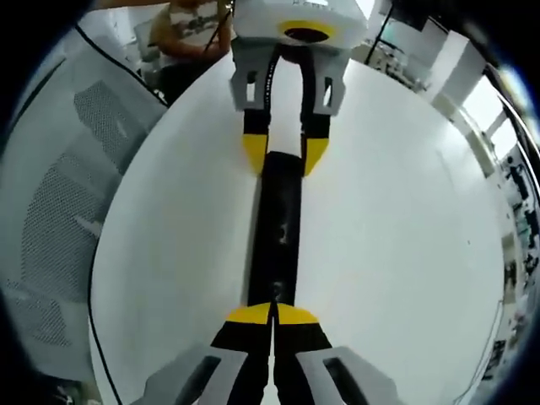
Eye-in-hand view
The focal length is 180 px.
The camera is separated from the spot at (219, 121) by 208mm.
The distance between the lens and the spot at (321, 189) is 184mm.
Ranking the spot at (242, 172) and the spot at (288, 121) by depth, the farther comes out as the spot at (288, 121).
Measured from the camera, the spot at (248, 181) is 178mm away.
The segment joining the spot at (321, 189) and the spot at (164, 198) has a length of 167mm.
